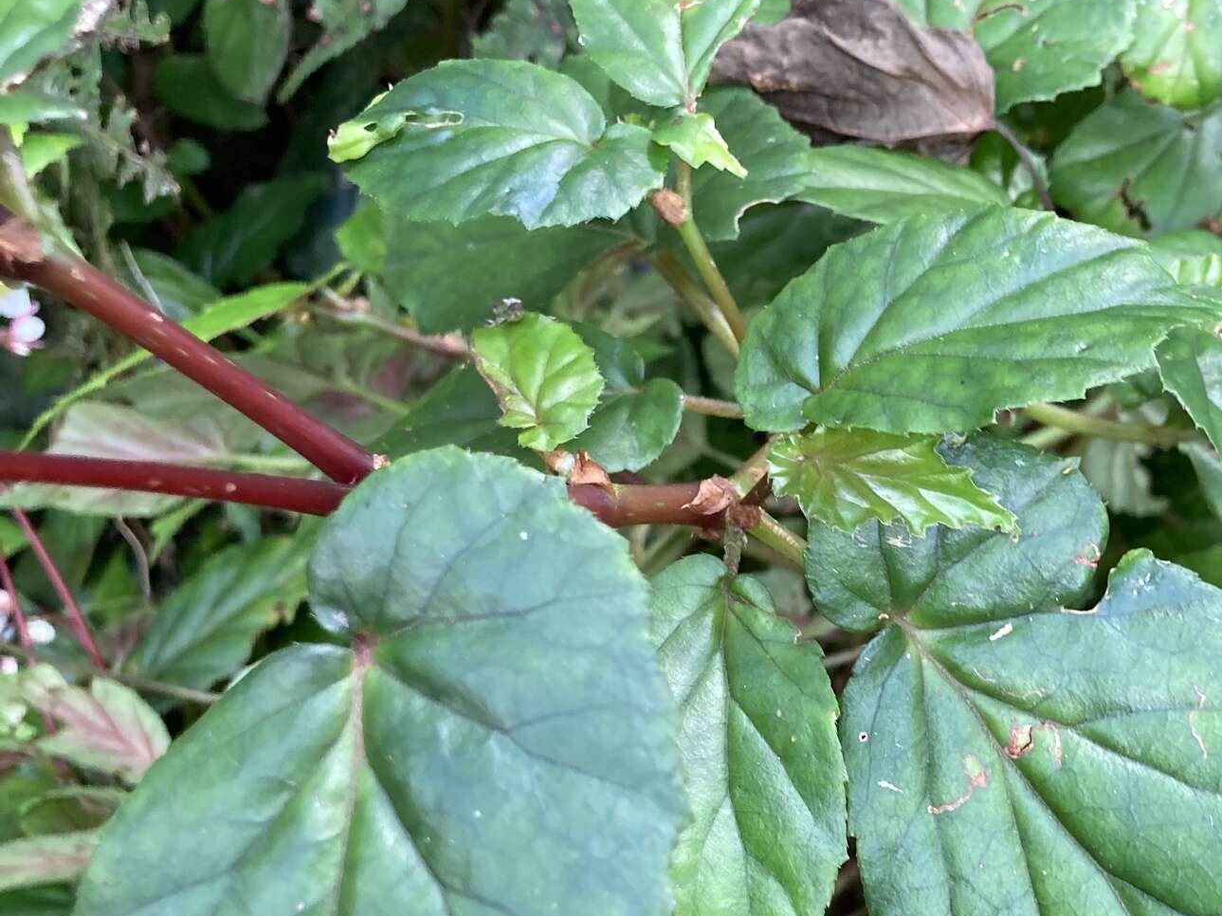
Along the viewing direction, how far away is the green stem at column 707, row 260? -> Around 21.6cm.
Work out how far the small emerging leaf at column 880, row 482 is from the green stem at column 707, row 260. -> Around 4.9cm.
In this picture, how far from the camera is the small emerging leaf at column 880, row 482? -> Around 18.5cm.
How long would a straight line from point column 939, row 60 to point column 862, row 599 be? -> Around 9.7cm.
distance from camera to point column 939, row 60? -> Around 25.1cm.
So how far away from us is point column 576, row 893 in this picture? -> Around 15.9cm.
